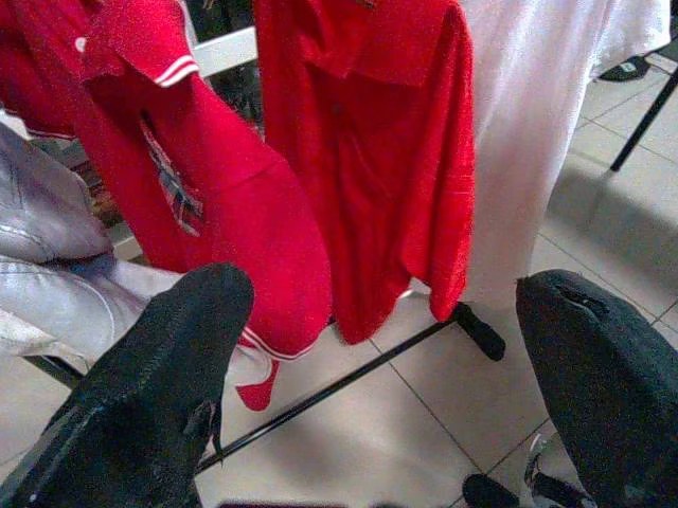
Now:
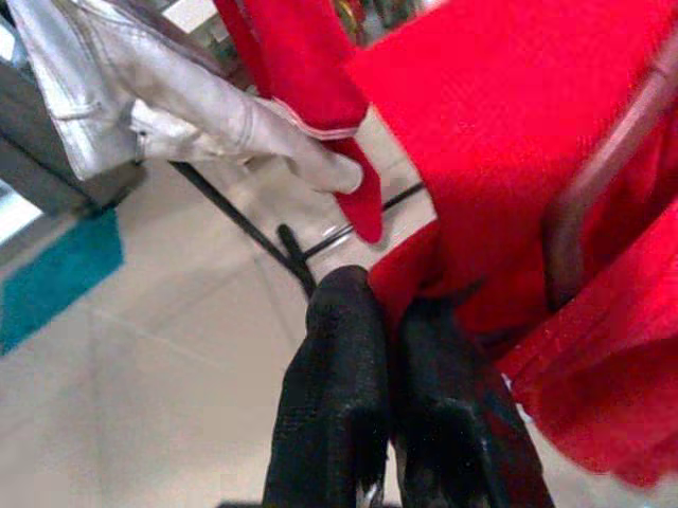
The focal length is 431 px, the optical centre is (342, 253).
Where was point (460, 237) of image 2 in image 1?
moved
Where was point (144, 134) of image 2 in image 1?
out of view
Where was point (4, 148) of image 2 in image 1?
out of view
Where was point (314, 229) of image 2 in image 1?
hidden
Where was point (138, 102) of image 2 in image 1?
out of view
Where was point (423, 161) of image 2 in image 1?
moved
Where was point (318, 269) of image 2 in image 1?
hidden
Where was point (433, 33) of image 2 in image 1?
moved
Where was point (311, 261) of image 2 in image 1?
hidden
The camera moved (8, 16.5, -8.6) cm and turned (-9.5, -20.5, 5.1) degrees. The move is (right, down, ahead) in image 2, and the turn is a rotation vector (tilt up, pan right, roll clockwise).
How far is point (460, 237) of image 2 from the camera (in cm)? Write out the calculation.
Match in image 1: it moved, so can't triangulate
Depth ≈ 6.7 cm
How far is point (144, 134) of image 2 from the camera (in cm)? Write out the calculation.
Match in image 1: out of view, so can't triangulate
Depth ≈ 51.1 cm
